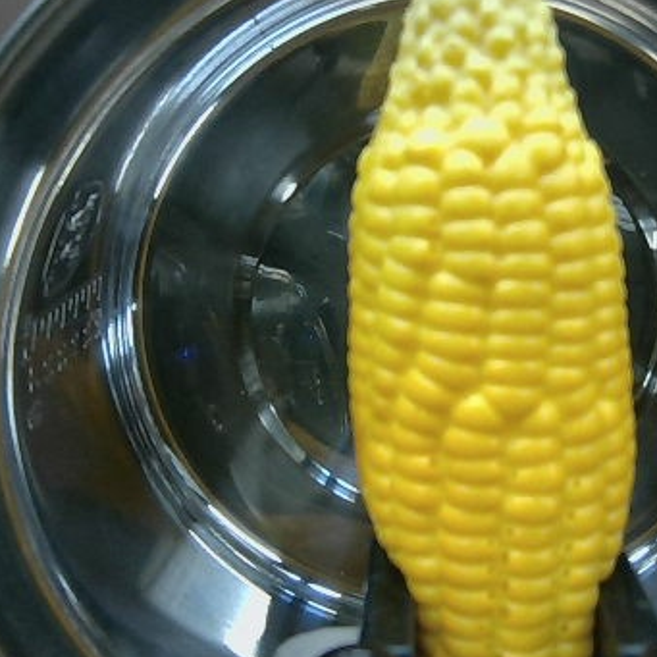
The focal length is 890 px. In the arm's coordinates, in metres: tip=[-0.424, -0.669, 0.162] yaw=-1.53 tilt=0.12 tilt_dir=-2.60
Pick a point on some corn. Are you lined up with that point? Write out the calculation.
Corn: pixel (488, 313)
Spot straight below the gripper: (492, 589)
Gap right in the picture: about -0.004 m
Gap up in the picture: about 0.057 m
Picture right, in the arm's axes = (cos(yaw), sin(yaw)) = (cos(-1.53), sin(-1.53)) = (0.041, -0.999)
Picture up, in the arm's axes = (-sin(yaw), cos(yaw)) = (0.999, 0.041)
Move = gap right * picture right + gap up * picture up = -0.004 * (0.041, -0.999) + 0.057 * (0.999, 0.041) = (0.057, 0.006) m
Goal = tip + move = (-0.424, -0.669) + (0.057, 0.006) = (-0.367, -0.663) m
Length of the move = sqrt(0.057^2 + 0.006^2) = 0.057 m
Lined up (within 0.02 m)? 0.057 >= 0.02, so no
